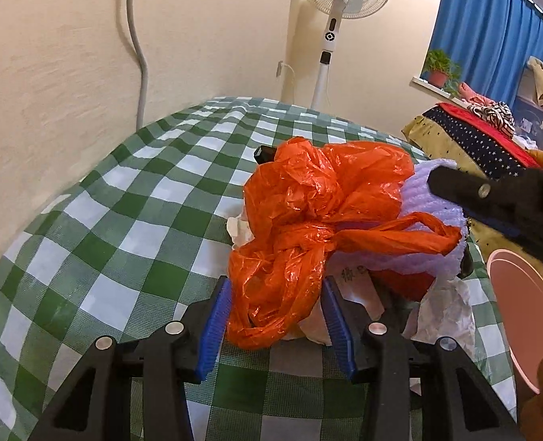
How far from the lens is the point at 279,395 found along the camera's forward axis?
4.33 inches

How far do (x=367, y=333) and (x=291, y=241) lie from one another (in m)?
0.065

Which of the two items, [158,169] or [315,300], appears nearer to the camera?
[315,300]

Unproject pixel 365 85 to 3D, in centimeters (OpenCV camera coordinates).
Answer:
(54.8, -79.2, 121.2)

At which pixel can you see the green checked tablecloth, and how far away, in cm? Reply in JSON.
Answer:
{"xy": [118, 198], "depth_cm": 18.7}

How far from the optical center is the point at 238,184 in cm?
24.5

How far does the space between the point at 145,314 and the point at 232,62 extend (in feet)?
1.929

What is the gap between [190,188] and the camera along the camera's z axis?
0.219 meters

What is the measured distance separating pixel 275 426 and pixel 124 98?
0.343m

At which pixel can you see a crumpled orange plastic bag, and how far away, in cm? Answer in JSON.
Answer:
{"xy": [317, 207], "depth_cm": 12.5}

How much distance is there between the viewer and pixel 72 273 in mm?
120

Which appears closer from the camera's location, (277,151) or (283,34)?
(277,151)

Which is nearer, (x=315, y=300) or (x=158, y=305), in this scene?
(x=315, y=300)

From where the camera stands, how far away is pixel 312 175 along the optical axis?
12.6 centimetres

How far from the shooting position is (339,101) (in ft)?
4.300

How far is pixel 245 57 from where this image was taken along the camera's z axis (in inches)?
23.13

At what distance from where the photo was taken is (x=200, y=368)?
62 millimetres

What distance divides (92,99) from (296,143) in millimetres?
225

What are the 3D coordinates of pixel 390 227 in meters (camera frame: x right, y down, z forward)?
(0.061, 0.003, 0.116)
